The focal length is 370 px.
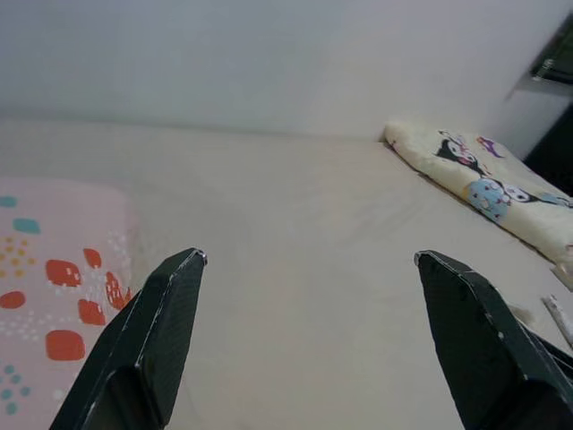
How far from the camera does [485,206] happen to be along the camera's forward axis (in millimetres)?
1036

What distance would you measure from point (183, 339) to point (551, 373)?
0.257 ft

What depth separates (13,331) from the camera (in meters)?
0.305

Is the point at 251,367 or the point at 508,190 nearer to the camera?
the point at 251,367

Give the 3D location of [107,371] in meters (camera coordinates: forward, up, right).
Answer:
(0.065, -0.028, -0.032)

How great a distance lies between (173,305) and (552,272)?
3.726 ft

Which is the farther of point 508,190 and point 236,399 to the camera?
point 508,190

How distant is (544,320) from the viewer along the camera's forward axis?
788 millimetres

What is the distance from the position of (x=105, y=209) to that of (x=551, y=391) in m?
0.540

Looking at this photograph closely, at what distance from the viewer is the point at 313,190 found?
0.876m

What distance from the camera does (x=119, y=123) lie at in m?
0.847

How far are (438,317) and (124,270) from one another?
45.2 cm

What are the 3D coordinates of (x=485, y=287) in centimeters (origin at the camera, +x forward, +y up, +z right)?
(8.5, -1.7, 4.6)

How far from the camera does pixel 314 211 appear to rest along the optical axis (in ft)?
2.682

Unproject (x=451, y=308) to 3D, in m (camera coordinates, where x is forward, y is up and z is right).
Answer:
(0.091, -0.024, 0.041)

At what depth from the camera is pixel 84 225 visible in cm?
44.6

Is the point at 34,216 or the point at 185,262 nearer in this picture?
the point at 185,262

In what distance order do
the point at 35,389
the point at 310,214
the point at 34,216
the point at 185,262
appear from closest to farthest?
the point at 185,262
the point at 35,389
the point at 34,216
the point at 310,214

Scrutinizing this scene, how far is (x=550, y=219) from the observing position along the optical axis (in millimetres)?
985

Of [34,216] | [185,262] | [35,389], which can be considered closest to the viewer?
[185,262]

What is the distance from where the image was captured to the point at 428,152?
1160 mm

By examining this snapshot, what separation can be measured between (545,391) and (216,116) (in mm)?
943

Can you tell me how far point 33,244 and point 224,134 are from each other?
2.018 ft
